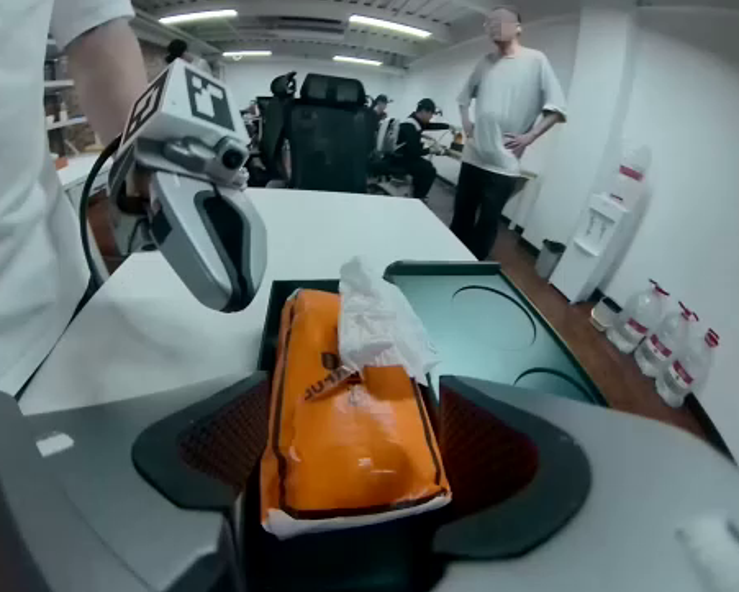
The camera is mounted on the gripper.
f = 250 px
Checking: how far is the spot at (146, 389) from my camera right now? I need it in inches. About 7 inches
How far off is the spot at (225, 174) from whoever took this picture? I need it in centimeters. About 15 centimeters
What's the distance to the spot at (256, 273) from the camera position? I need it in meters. About 0.15 meters
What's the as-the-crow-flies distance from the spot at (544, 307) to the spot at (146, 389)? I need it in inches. About 79 inches
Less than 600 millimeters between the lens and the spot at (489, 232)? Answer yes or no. No
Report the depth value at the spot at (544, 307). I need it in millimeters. About 1588 millimeters
